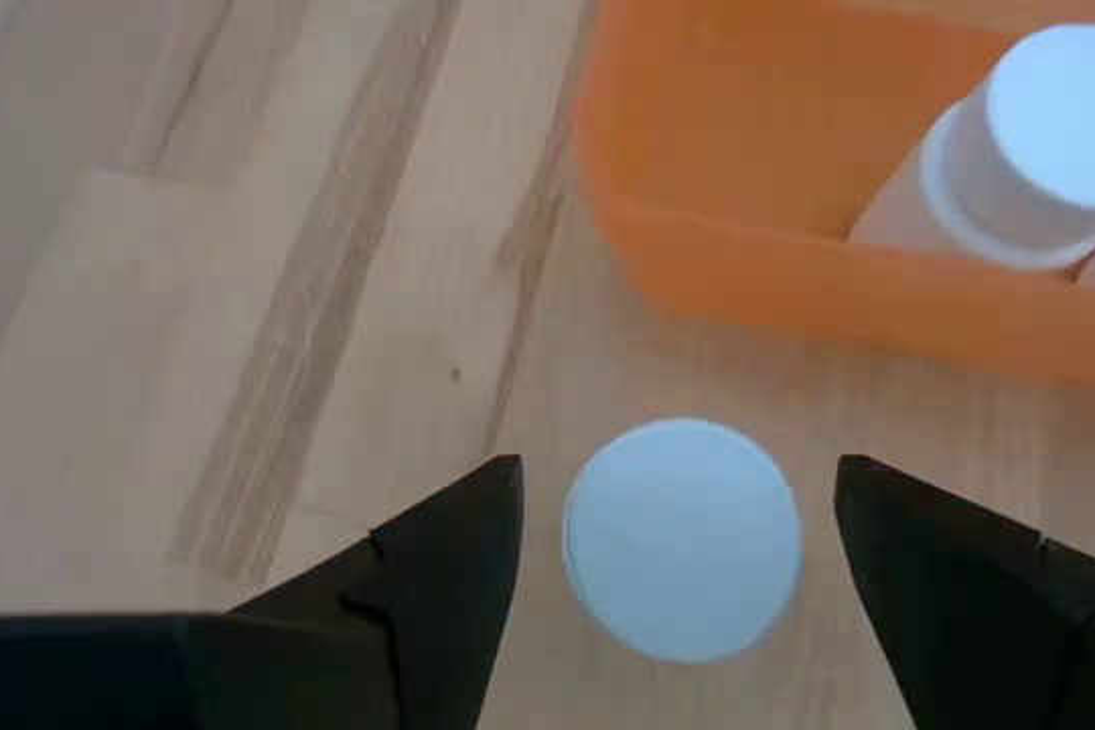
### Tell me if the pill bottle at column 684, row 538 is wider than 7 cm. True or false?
False

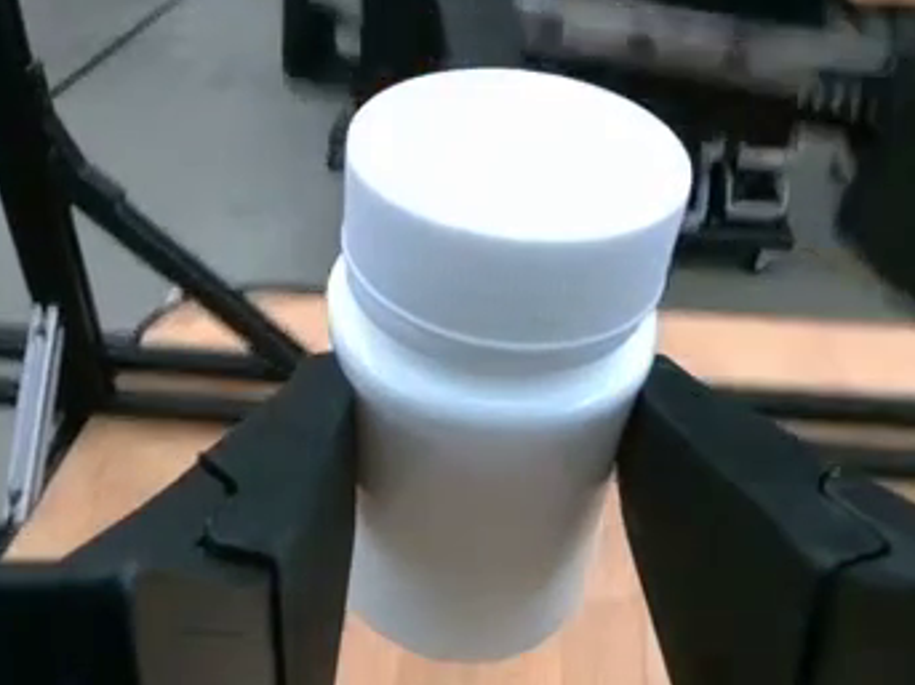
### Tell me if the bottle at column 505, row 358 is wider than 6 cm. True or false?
False

